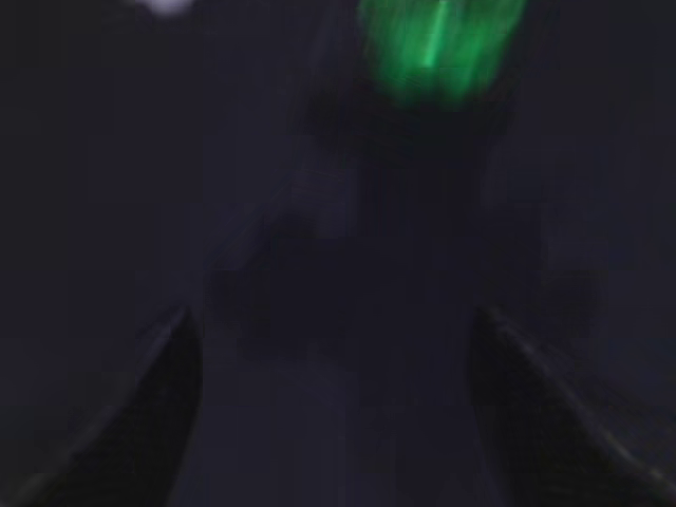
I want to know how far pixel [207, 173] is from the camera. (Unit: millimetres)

It's 186 mm away.

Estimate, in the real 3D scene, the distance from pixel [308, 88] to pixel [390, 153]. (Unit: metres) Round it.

Approximately 0.04 m.

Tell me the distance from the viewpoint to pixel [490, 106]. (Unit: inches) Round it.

Pixel [490, 106] sits about 7 in away.

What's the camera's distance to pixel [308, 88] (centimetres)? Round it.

Approximately 18 cm.

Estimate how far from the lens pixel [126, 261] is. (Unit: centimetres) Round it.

Maybe 19 cm.

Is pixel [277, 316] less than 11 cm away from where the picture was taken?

No.

